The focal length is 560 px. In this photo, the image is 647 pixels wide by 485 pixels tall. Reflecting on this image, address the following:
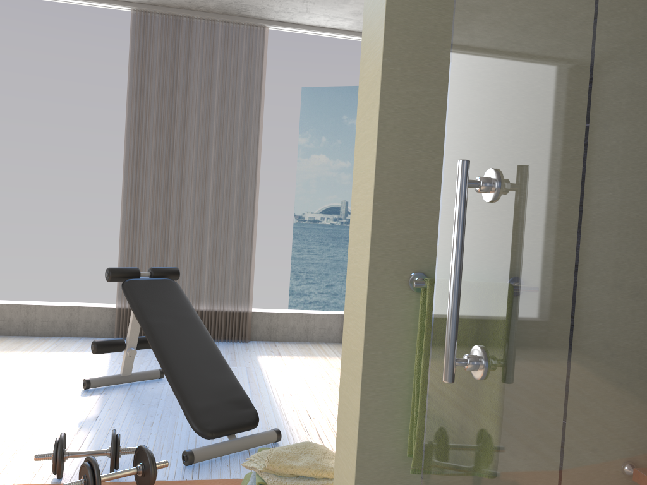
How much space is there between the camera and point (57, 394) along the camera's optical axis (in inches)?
127

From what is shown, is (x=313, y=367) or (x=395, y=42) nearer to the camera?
(x=395, y=42)

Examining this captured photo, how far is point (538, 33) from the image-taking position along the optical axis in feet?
2.17

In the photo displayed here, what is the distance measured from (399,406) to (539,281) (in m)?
0.70

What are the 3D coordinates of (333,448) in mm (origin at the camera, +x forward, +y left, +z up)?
(2689, -50, -987)

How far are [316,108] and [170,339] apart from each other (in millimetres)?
33945

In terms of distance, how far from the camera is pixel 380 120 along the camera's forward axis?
122cm

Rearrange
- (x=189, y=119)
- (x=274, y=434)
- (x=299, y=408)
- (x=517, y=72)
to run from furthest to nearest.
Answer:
(x=189, y=119) > (x=299, y=408) > (x=274, y=434) > (x=517, y=72)

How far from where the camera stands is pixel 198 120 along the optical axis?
4.73 meters

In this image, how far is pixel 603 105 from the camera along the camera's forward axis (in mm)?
543

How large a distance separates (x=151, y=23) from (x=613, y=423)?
4858 millimetres

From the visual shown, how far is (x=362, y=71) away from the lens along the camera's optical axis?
4.50 feet

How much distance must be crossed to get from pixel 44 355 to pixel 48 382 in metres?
0.71

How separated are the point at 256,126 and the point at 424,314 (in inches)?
152

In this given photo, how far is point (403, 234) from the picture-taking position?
4.07 ft

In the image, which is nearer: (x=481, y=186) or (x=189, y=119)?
(x=481, y=186)

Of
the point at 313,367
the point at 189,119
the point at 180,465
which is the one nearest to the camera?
the point at 180,465

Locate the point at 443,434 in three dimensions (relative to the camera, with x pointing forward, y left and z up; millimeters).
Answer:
(862, -184, -296)

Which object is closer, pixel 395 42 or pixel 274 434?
pixel 395 42

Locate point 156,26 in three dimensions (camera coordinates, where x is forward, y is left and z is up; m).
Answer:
(4.63, 1.38, 1.79)

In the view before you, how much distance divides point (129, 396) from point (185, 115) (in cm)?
244

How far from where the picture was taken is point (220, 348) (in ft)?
15.1

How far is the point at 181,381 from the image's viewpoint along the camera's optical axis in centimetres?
268
